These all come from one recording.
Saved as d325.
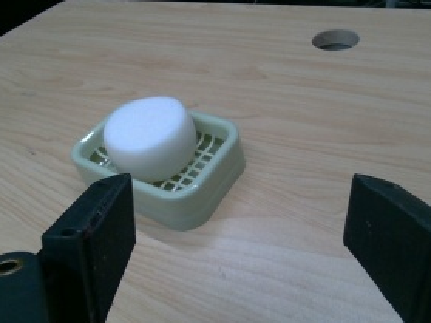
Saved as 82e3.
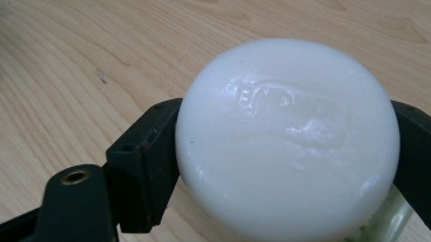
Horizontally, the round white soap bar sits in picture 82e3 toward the right.
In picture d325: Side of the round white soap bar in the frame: left.
